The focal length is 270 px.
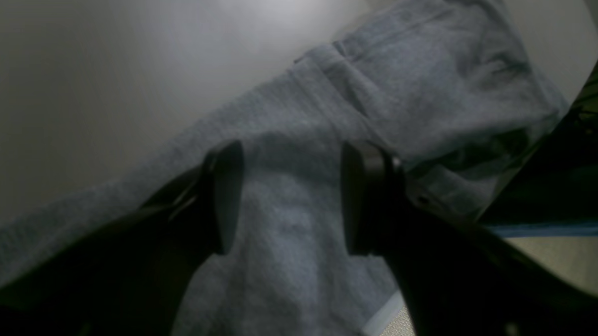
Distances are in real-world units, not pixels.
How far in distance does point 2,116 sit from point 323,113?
0.19 m

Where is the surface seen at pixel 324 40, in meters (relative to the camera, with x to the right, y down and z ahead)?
(0.020, -0.100, 0.212)

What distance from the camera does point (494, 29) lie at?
0.818 ft

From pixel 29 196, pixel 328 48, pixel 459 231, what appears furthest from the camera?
pixel 328 48

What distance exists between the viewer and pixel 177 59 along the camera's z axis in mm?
182

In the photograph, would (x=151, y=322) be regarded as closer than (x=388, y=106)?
Yes

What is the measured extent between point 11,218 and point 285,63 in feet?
0.62

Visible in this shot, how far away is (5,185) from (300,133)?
17.0 cm

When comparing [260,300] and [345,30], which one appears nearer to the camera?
[260,300]

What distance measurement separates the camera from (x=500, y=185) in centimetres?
23.3

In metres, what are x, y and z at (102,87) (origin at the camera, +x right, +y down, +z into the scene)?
(-0.122, -0.050, 0.167)

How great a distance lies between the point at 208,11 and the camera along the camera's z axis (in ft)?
0.63

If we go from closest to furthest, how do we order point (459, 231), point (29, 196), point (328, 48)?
1. point (459, 231)
2. point (29, 196)
3. point (328, 48)

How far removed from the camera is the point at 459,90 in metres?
0.22

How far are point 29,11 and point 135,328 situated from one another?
208 millimetres

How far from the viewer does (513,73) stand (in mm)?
245

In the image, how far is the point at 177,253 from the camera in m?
0.08

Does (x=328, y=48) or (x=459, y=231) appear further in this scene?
(x=328, y=48)

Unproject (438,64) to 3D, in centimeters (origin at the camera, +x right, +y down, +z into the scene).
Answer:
(11.4, -8.5, 22.0)

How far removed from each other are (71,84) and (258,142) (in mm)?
119

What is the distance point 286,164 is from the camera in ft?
0.56

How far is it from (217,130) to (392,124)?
0.400ft

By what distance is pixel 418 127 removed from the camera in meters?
0.20
